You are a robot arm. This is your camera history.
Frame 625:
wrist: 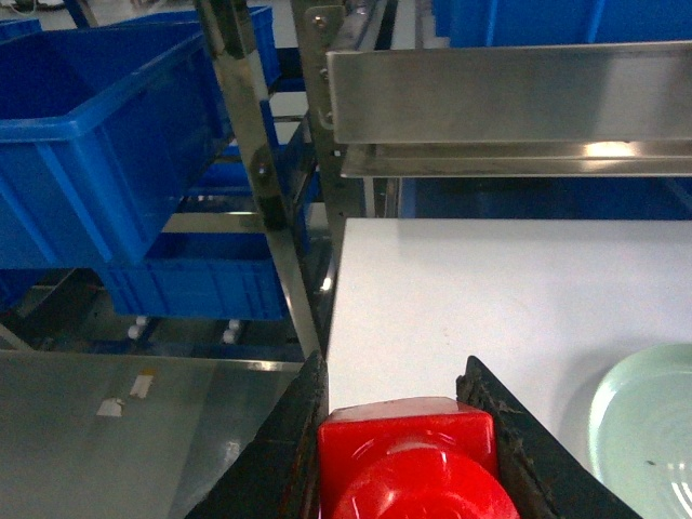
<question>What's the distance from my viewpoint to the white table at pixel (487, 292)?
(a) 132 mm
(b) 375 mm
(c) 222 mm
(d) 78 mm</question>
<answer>b</answer>
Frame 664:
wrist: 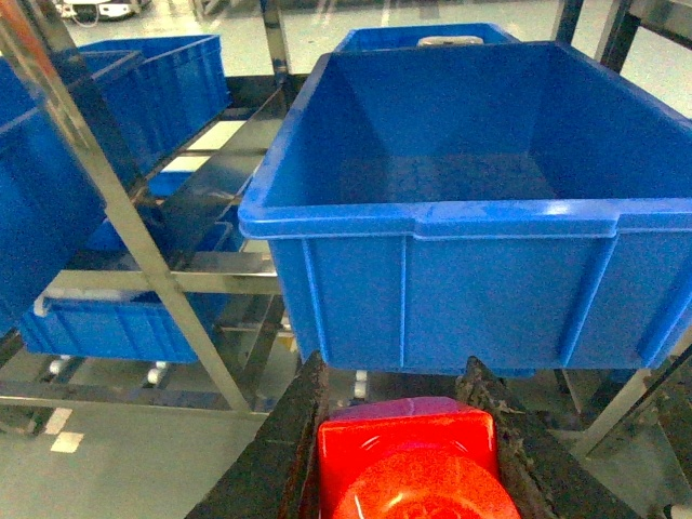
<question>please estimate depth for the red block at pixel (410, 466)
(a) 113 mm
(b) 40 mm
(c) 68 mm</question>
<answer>c</answer>
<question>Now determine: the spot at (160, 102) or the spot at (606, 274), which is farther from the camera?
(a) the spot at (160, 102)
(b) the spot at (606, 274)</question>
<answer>a</answer>
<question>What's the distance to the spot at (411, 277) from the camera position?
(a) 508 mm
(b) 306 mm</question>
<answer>b</answer>
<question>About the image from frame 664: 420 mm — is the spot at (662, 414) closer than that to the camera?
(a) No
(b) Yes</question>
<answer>a</answer>
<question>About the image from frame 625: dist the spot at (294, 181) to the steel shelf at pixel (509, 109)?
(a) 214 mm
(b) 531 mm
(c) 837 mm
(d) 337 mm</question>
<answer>d</answer>
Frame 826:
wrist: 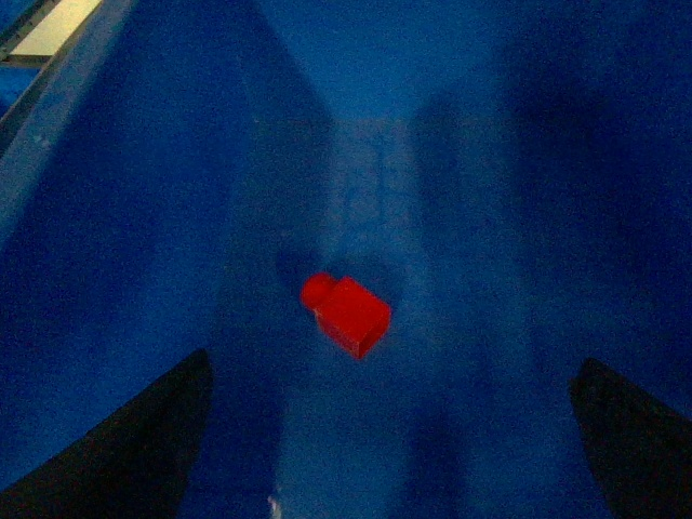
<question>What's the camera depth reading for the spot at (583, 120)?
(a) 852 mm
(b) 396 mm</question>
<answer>b</answer>
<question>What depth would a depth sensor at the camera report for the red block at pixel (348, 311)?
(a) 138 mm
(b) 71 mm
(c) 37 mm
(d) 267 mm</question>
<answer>d</answer>
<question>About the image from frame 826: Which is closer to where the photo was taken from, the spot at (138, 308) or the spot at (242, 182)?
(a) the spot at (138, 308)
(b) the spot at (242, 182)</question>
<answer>a</answer>
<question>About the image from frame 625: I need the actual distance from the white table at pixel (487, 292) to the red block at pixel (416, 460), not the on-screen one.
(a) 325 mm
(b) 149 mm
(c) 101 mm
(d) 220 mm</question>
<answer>a</answer>
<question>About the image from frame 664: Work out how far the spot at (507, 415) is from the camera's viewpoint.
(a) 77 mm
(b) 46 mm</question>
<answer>a</answer>
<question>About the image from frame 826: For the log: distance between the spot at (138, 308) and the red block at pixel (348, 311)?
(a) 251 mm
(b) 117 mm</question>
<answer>b</answer>
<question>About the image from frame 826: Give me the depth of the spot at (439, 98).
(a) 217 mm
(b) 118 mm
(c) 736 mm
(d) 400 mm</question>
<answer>d</answer>
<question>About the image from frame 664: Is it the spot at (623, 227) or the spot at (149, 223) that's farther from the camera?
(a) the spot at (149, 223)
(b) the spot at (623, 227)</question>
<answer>a</answer>
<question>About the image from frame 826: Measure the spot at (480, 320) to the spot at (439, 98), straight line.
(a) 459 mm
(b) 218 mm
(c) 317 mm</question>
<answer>b</answer>
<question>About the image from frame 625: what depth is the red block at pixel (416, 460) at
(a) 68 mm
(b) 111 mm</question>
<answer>a</answer>
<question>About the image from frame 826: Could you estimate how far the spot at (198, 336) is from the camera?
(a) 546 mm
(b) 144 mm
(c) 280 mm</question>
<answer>c</answer>
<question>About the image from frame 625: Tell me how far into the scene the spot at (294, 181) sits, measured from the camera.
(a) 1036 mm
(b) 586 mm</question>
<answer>b</answer>
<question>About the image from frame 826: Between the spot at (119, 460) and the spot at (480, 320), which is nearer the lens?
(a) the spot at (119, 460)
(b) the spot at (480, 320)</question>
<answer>a</answer>
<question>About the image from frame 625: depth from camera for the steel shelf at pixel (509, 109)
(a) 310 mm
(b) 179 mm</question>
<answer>a</answer>
